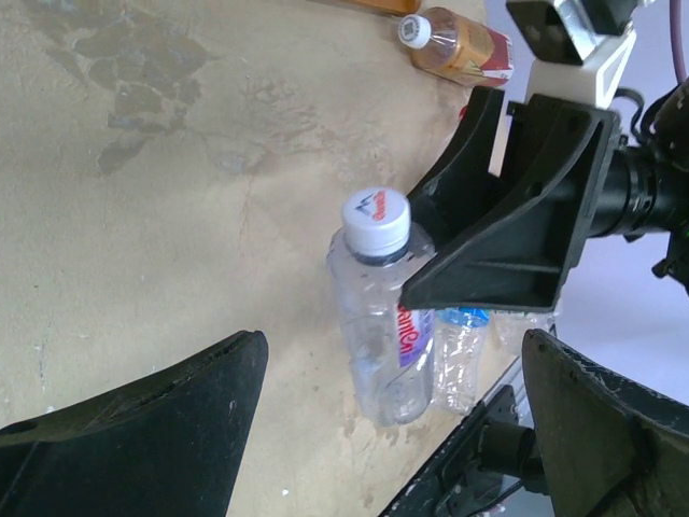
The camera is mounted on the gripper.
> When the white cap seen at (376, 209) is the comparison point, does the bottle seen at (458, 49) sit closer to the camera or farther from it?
farther
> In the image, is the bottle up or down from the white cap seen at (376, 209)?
up
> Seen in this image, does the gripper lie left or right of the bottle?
left
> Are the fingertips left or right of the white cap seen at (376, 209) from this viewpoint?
right
